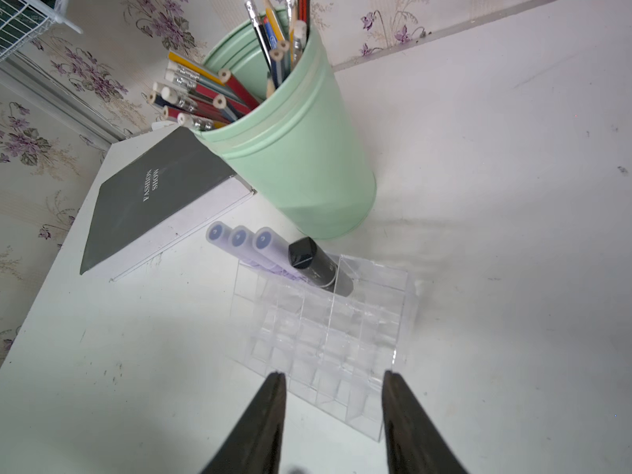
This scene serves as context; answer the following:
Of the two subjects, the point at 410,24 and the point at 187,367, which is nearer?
the point at 187,367

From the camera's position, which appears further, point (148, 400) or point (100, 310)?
point (100, 310)

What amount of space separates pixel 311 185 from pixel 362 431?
0.594 feet

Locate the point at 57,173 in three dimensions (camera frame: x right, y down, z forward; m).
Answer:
(-0.518, -0.119, 0.559)

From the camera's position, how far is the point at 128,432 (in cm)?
29.5

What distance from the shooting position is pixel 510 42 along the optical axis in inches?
11.02

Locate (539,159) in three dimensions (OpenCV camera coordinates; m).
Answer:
(0.195, -0.063, 0.221)

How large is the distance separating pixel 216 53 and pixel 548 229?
289mm

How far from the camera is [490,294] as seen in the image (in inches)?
7.87

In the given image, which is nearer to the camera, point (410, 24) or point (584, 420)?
point (584, 420)

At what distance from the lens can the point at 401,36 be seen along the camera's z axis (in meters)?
0.371

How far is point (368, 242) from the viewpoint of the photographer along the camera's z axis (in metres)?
0.260

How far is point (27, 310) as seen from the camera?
51.1cm

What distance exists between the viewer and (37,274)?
1.726 feet

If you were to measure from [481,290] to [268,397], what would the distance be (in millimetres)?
190

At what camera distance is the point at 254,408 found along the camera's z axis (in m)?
0.076

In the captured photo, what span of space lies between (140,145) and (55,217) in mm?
211
